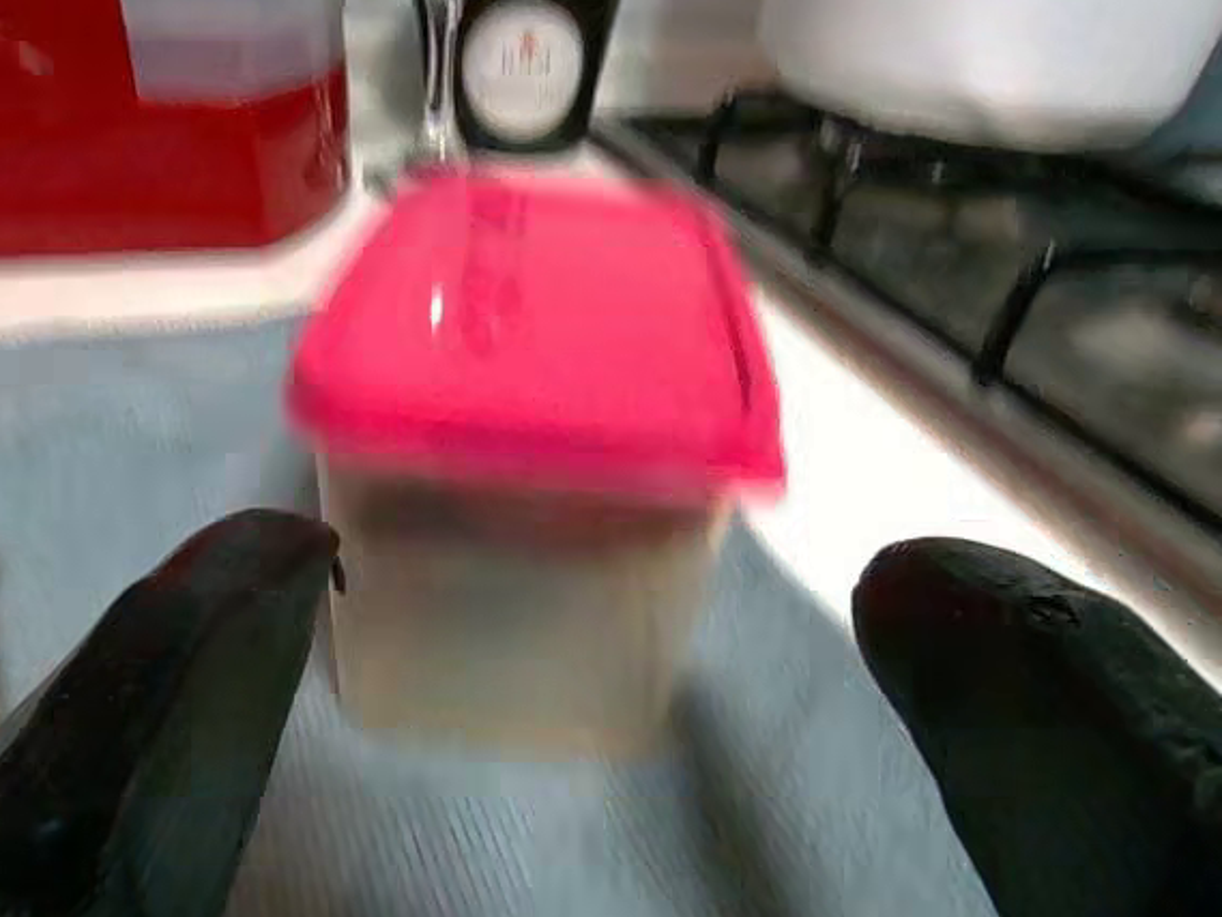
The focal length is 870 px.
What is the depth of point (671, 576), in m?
0.116
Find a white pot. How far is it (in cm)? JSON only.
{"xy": [1010, 59], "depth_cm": 32.9}
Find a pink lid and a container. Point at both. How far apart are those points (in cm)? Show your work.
Pink lid: at (542, 331), depth ≈ 12.2 cm
Container: at (531, 391), depth ≈ 10.8 cm
Difference in the image plane ≈ 1.0 cm
Depth difference = 12.2 - 10.8 = 1.4 cm
Straight-line distance = sqrt(difference in the image plane^2 + depth difference^2) = sqrt(1.0^2 + 1.4^2) = 1.7 cm
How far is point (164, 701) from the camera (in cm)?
6.3
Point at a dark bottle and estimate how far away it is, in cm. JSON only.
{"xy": [531, 26], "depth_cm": 38.8}
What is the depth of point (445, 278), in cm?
13.2
